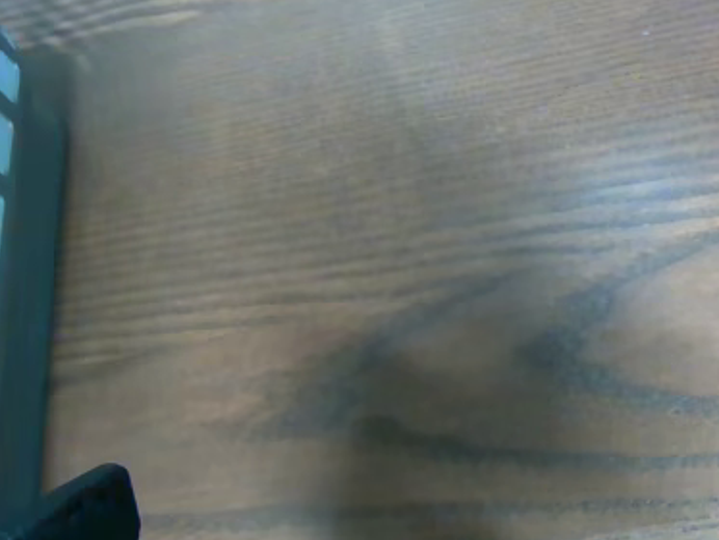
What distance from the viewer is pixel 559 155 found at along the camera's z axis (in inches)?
9.94

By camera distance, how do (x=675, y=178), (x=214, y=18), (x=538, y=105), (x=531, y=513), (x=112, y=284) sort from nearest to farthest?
(x=531, y=513) < (x=675, y=178) < (x=538, y=105) < (x=112, y=284) < (x=214, y=18)

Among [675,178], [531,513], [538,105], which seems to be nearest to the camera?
[531,513]

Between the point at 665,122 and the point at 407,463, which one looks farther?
the point at 665,122

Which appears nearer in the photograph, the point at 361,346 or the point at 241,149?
the point at 361,346

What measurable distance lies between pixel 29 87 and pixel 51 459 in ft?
0.52

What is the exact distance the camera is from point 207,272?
0.905ft

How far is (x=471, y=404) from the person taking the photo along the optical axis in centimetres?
22.6

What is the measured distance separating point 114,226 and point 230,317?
77 millimetres

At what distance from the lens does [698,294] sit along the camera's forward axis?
0.22 m

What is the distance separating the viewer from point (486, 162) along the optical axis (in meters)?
0.26

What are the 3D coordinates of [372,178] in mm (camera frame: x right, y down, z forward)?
(6, -39, 271)

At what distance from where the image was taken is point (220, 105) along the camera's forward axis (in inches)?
12.16

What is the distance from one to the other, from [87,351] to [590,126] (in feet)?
0.76

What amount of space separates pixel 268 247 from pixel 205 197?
43mm

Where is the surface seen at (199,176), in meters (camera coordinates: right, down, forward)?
(-0.072, -0.043, 0.296)

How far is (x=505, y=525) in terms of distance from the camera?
8.17 inches

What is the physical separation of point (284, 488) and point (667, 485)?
13.5 centimetres

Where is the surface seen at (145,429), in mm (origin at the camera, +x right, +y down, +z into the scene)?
(-84, 63, 257)

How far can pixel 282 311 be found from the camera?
260mm

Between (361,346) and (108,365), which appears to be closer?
(361,346)

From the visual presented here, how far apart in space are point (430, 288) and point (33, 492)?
172 mm

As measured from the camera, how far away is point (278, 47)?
313 millimetres
